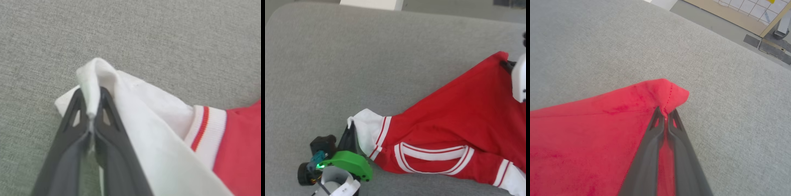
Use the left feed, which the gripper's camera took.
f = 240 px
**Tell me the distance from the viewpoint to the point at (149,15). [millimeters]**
About 203 millimeters.

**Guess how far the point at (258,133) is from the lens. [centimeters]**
About 16.9 centimeters.

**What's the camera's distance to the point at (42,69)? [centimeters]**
About 14.6 centimeters.

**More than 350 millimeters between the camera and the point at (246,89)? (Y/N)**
N.

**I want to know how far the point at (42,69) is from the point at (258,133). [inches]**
About 5.6 inches.

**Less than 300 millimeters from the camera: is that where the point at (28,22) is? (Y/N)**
Y.

